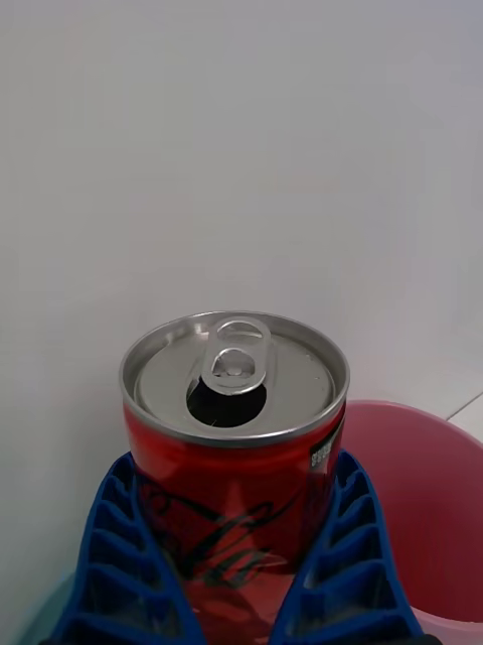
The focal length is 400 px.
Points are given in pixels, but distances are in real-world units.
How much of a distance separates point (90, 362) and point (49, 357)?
0.059 feet

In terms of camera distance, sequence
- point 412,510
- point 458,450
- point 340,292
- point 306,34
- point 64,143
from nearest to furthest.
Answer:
point 64,143 → point 306,34 → point 340,292 → point 458,450 → point 412,510

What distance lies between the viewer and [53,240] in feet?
0.48

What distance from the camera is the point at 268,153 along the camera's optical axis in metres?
0.19

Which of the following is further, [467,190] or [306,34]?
[467,190]

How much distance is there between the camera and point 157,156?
0.515 ft

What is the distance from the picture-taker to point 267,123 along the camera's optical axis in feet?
0.60

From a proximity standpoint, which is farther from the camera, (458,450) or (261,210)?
(458,450)

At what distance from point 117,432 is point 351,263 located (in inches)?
7.22

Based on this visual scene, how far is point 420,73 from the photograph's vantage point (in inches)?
9.10

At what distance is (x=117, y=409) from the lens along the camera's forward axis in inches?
7.91

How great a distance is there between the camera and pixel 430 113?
0.25m

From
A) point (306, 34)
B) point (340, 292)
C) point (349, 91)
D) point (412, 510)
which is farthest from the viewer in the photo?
point (412, 510)

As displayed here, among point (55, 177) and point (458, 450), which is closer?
point (55, 177)

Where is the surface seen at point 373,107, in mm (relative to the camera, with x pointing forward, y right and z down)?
(219, 75, -121)

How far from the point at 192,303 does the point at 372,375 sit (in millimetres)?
236

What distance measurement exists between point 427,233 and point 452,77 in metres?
0.11

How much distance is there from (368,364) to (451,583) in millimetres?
179

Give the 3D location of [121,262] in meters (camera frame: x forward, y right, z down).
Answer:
(0.167, -0.050, -0.026)

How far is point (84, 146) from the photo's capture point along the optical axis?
5.48 inches

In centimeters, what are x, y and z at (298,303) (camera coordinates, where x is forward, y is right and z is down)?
(25.4, 3.7, -1.3)

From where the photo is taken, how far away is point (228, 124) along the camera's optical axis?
170 mm

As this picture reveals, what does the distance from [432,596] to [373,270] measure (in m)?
0.27
